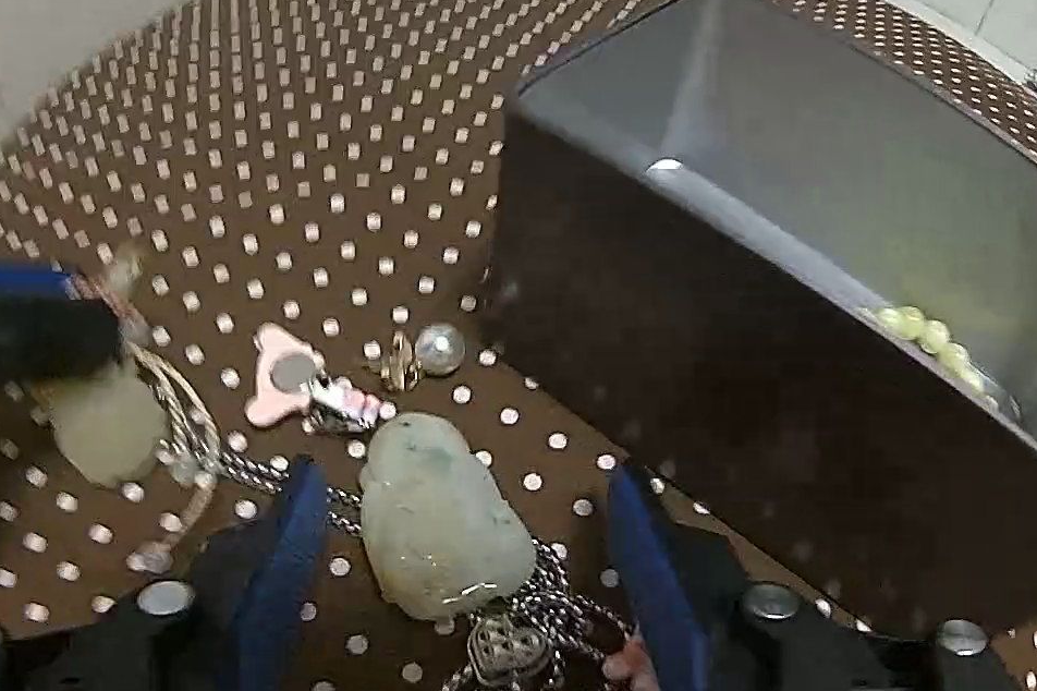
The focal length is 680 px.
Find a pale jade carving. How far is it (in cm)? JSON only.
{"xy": [439, 521], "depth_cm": 12.0}
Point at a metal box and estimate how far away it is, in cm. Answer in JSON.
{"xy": [826, 291], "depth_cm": 8.8}
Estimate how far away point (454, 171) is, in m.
0.196
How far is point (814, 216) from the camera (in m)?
0.176
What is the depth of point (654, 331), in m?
0.118
